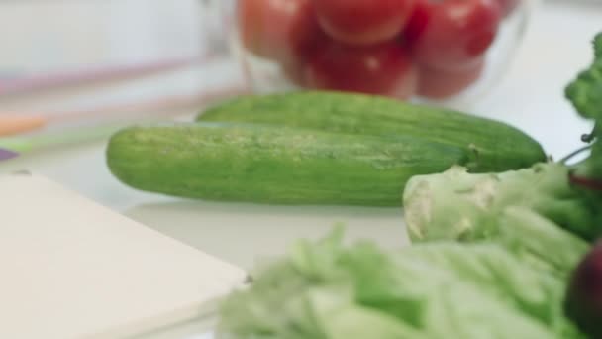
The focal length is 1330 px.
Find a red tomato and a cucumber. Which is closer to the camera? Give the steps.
Red tomato: at (363, 69), depth ≈ 78.0 cm
Cucumber: at (273, 165), depth ≈ 65.3 cm
Compare the depths: 65.3 < 78.0
Closer to the camera: cucumber
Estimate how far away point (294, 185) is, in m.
0.653
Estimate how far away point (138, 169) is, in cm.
67.0
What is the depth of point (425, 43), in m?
0.776
